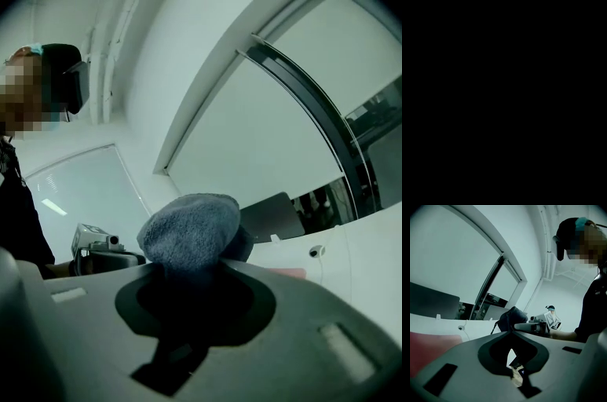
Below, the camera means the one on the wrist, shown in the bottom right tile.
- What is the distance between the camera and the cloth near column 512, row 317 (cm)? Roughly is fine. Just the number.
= 20
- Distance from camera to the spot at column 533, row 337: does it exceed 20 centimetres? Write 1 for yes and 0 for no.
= 0
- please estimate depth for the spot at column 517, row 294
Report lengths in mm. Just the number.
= 1530
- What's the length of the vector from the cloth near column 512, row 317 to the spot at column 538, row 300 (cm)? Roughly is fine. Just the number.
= 234
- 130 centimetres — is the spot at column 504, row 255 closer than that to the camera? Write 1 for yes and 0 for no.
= 1
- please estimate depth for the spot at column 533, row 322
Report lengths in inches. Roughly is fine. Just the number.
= 10
